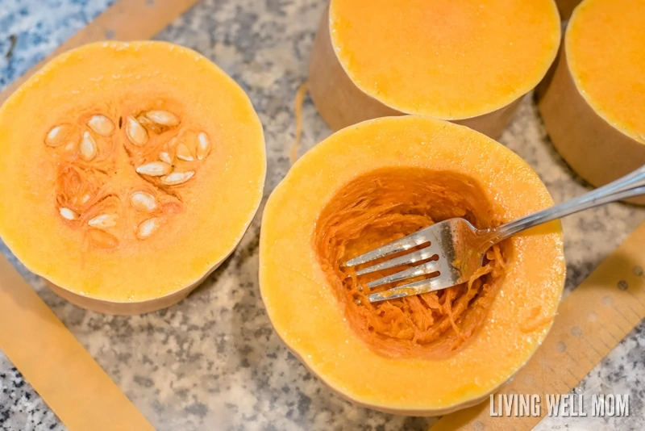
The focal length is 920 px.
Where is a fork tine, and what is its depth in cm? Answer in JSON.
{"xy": [392, 248], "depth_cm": 37.7}
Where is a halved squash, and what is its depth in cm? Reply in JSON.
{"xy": [383, 211], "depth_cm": 38.9}
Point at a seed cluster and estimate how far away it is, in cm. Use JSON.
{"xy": [101, 165], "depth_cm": 38.0}
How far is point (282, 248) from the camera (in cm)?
35.4
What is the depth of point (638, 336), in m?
0.423
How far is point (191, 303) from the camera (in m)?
0.422
